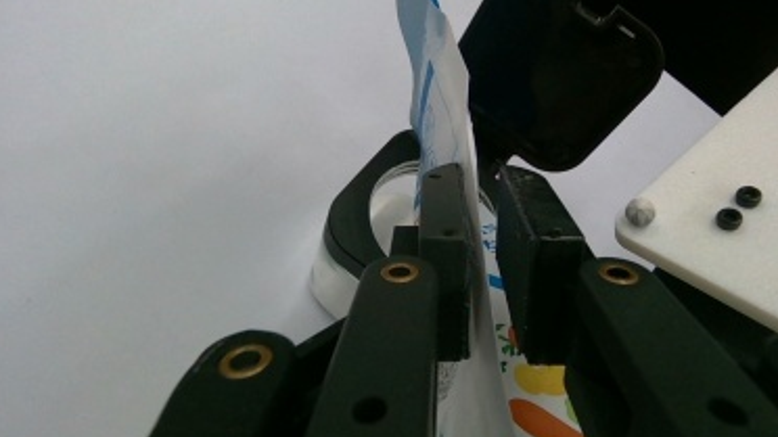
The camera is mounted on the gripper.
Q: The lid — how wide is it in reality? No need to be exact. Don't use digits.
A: seventy-two millimetres
